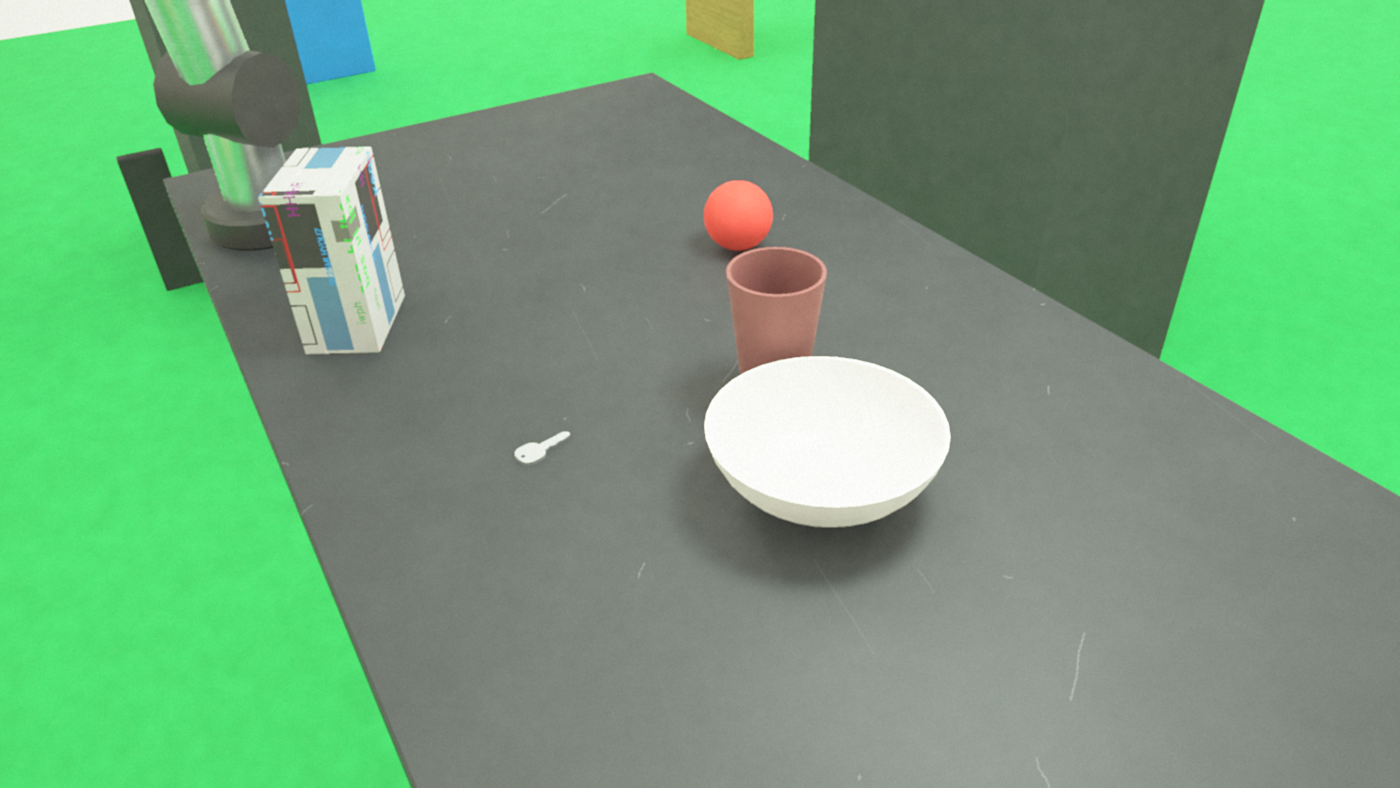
(1) Work out how far the ball at (738, 215) is from the camera's viewpoint.
Solution: 101.3 cm
(2) How far is the bowl at (826, 439) to pixel (843, 482)?
Solution: 5.0 cm
(3) How far is the cup at (774, 315) from me, looking through this camera?
Solution: 78.1 cm
